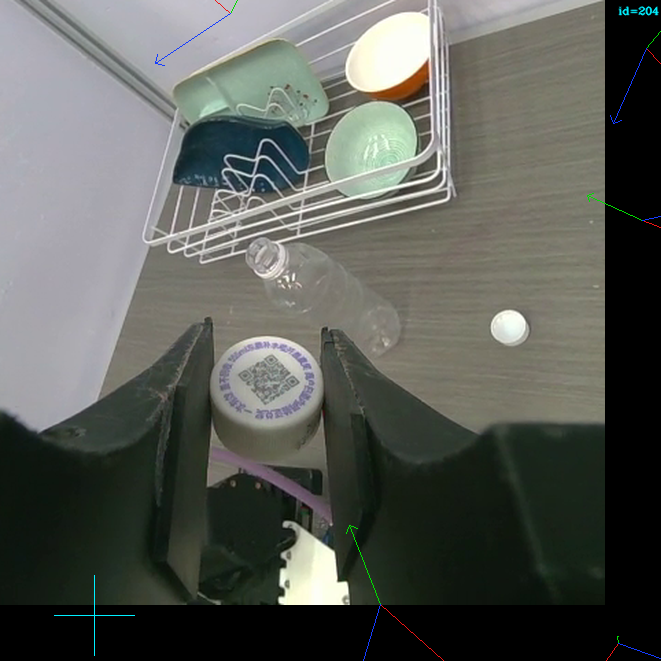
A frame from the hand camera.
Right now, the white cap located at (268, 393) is 22 millimeters from the gripper tips.
